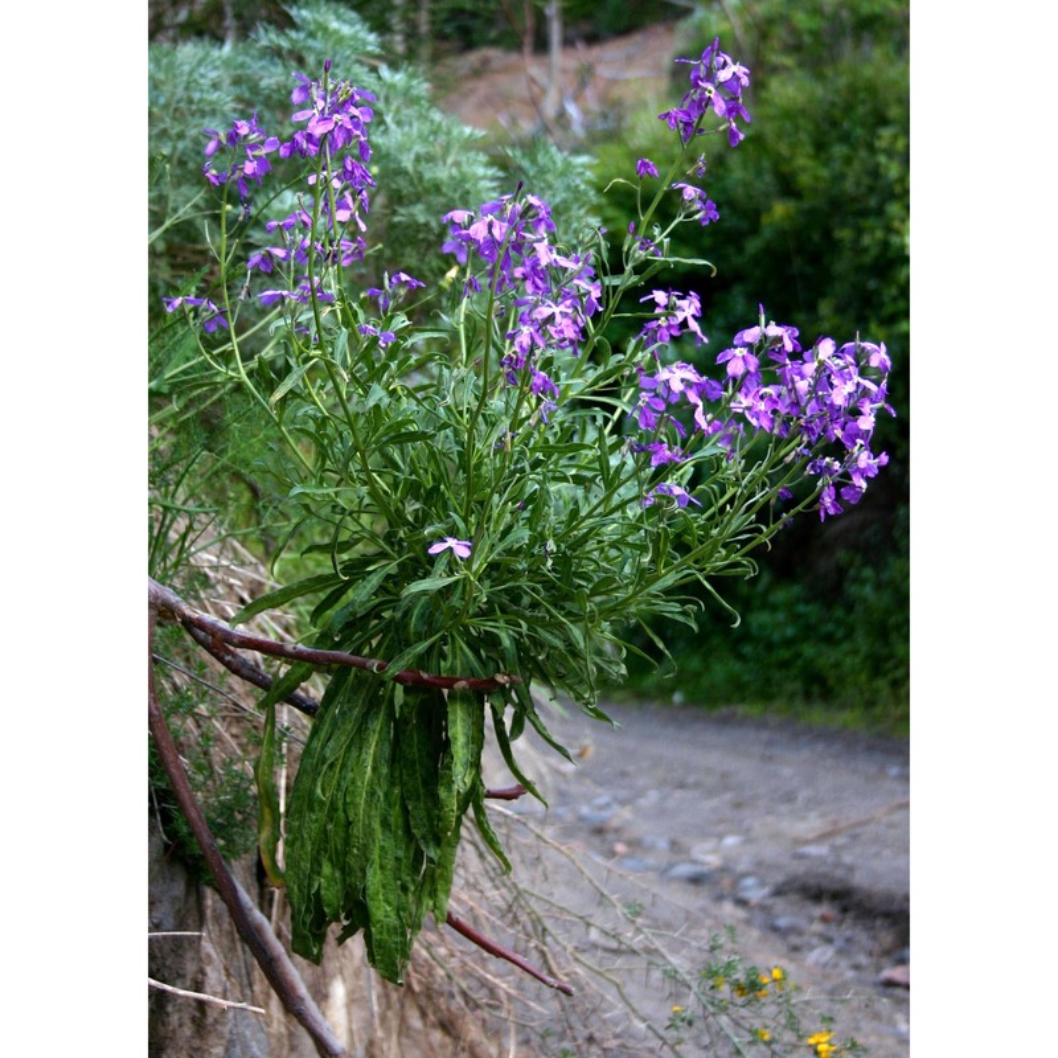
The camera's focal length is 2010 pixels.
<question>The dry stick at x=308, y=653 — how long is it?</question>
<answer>About 0.25 m.</answer>
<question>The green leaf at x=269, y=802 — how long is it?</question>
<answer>About 0.13 m.</answer>
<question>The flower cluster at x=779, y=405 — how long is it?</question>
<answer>About 0.17 m.</answer>
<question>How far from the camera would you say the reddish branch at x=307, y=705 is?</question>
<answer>About 1.49 m.</answer>
